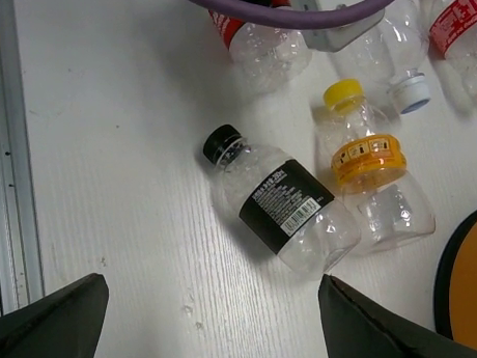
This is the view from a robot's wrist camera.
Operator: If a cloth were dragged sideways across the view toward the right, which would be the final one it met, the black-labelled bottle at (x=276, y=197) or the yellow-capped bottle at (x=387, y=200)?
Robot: the yellow-capped bottle
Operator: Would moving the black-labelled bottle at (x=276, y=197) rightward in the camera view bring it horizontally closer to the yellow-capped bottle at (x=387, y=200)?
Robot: yes
